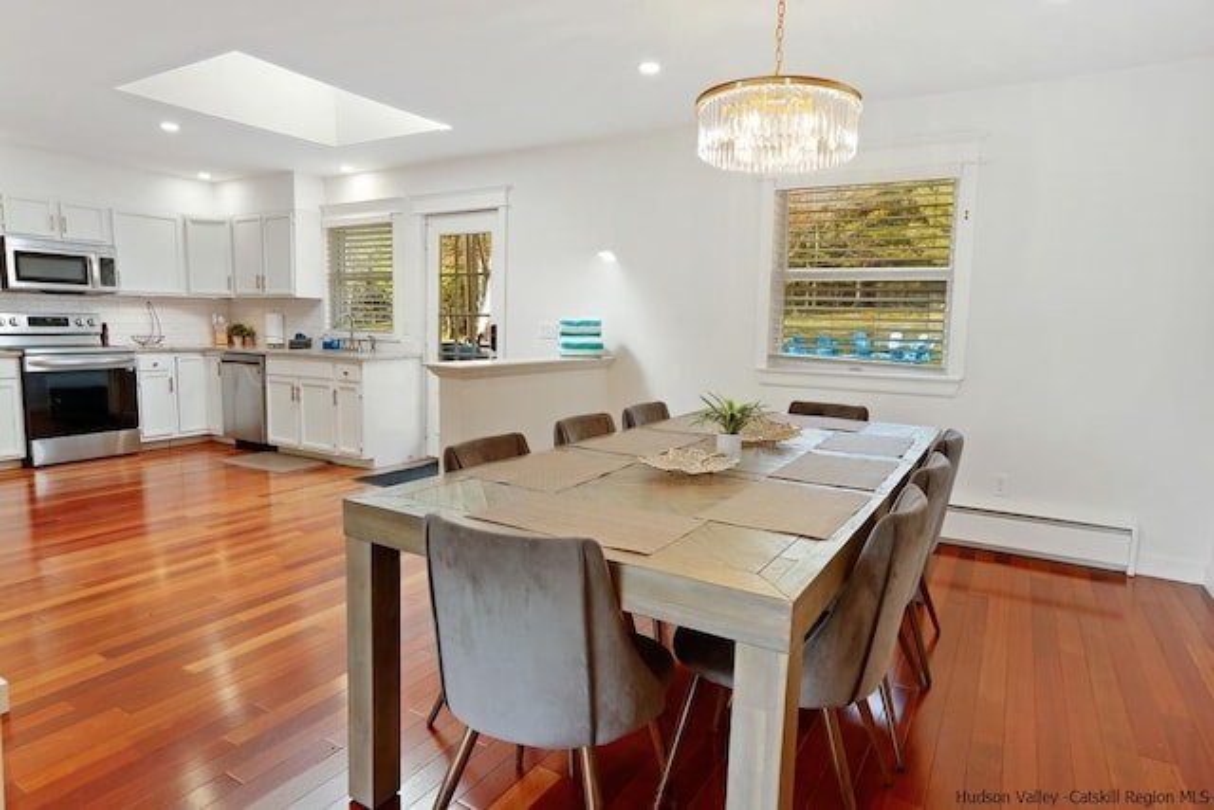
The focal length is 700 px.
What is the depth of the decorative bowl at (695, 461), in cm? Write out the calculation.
Edge pixels: (640, 460), (739, 460)
Actual size: about 31.5 cm
Size in pixels = 739 - 640 = 99 px
Depth = focal length * actual size / size in pixels = 700 * 31.5 / 99 = 222.7 cm
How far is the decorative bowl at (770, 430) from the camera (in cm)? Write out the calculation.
Edge pixels: (742, 431), (800, 428)
Actual size: about 23.6 cm
Size in pixels = sqrt((800 - 742)^2 + (431 - 428)^2) = 58 px
Depth = focal length * actual size / size in pixels = 700 * 23.6 / 58 = 284.8 cm
